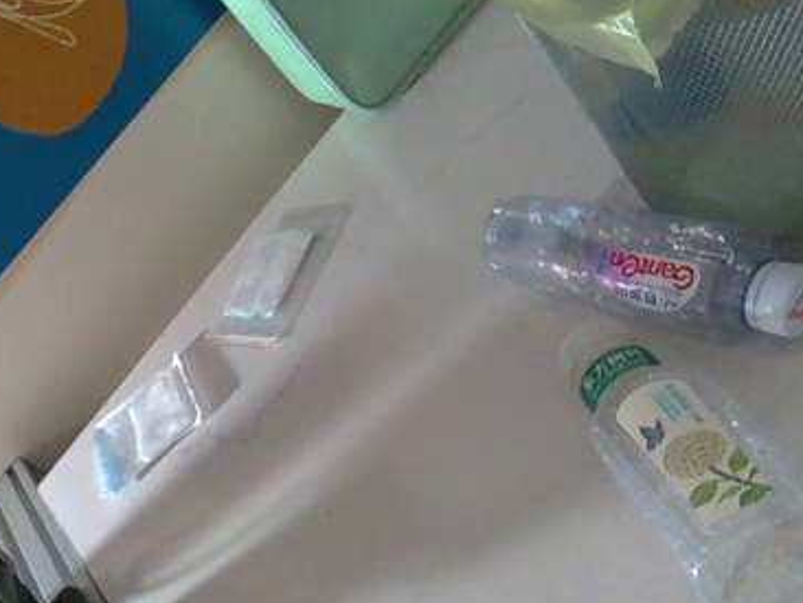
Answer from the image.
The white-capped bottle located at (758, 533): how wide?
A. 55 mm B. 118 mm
A
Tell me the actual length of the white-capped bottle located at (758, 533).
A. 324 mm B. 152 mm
B
